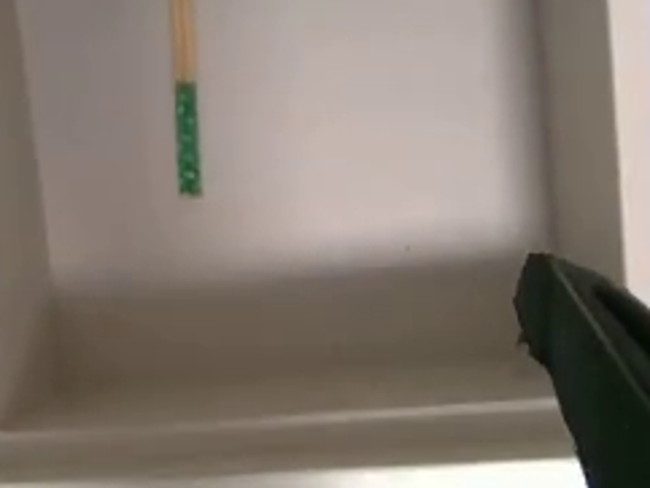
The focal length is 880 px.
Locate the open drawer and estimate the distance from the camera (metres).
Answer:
(295, 354), 0.574 metres

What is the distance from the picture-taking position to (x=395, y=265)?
567 mm

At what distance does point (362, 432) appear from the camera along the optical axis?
1.449 feet

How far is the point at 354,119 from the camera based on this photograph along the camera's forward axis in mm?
557

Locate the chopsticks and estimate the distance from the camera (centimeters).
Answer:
(182, 33), 54.6 centimeters

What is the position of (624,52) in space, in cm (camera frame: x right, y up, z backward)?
(12.5, 8.2, -42.7)

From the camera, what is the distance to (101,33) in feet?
1.794

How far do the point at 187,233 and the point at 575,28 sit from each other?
0.799ft

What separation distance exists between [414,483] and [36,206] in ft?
0.965

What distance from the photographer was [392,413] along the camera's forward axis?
1.496ft

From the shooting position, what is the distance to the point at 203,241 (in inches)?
22.21

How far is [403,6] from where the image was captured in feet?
1.808

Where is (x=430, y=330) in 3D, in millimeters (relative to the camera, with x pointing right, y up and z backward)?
(62, -54, -572)

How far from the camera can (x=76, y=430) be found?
17.81 inches

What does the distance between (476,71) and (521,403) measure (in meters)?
0.205

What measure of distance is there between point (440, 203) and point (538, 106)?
7.6 cm
